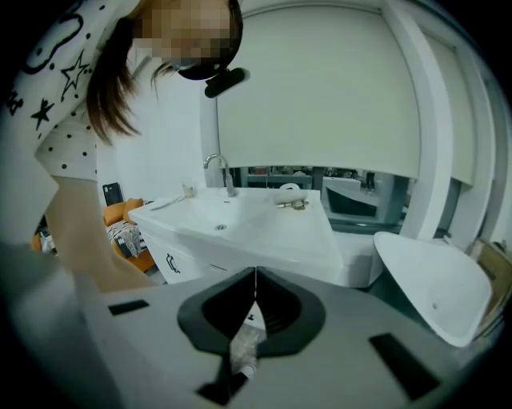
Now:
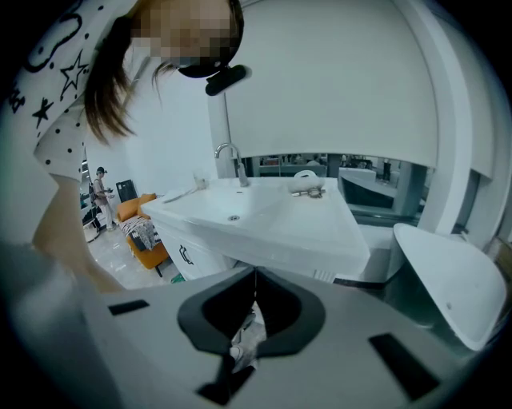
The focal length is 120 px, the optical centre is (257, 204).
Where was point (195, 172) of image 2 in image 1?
[184, 180]
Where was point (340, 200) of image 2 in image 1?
[321, 213]
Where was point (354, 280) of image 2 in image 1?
[340, 285]
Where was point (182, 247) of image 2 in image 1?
[168, 255]
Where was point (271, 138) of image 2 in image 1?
[259, 150]
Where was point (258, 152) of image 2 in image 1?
[246, 163]
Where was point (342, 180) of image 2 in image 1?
[327, 190]
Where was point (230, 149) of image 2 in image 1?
[218, 160]
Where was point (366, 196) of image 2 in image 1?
[349, 205]
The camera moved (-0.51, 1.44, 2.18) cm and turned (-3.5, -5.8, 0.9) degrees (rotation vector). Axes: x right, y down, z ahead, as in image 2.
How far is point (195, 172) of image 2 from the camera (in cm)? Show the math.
Same point in image 1: (184, 180)
Lens distortion: too large to triangulate
Estimated depth ≈ 79.2 cm
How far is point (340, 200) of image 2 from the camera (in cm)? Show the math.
Same point in image 1: (321, 213)
Lens distortion: too large to triangulate
Estimated depth ≈ 38.8 cm
